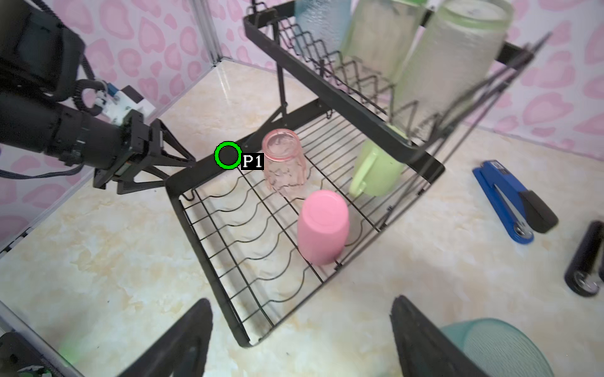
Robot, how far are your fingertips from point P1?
About 36.5 cm.
